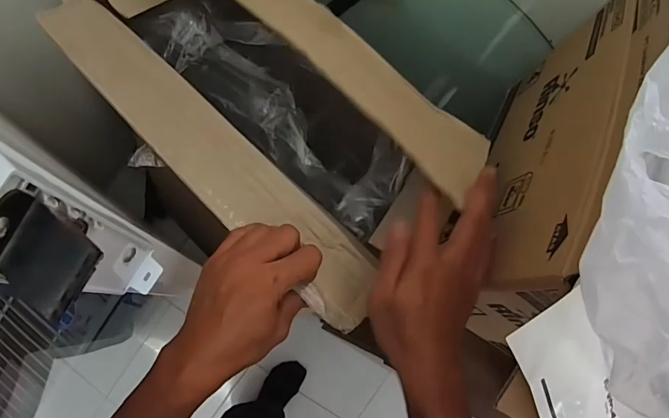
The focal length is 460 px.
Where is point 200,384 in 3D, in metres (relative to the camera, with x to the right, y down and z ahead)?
(-0.108, 0.145, 0.347)

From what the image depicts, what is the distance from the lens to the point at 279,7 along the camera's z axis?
0.435 m

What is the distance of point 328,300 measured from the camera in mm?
423

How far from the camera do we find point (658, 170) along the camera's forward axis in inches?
7.04

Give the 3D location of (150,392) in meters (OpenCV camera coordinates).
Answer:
(-0.151, 0.154, 0.340)

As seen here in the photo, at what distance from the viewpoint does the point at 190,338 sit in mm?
348

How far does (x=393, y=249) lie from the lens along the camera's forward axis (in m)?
0.394

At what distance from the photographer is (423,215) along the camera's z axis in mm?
402

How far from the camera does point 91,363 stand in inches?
44.28

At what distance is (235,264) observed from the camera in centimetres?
35.9

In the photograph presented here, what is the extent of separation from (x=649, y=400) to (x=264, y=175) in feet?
1.252

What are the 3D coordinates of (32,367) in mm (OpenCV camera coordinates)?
(-371, 198, 455)

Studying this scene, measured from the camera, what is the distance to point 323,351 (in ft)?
4.502
